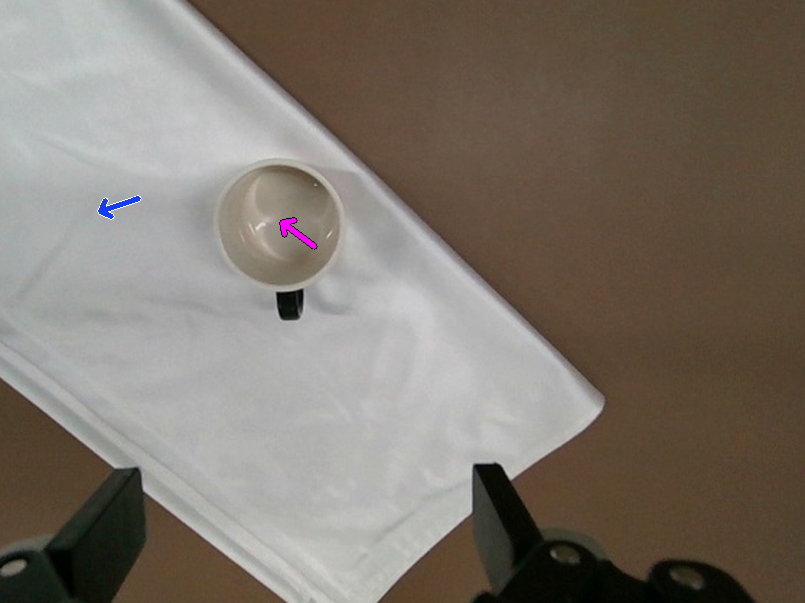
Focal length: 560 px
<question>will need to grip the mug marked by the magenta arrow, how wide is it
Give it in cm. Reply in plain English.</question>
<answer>Looks like 10.3 centimeters.</answer>
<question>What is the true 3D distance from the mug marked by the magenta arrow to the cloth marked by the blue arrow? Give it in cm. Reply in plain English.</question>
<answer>About 15.6 centimeters apart.</answer>
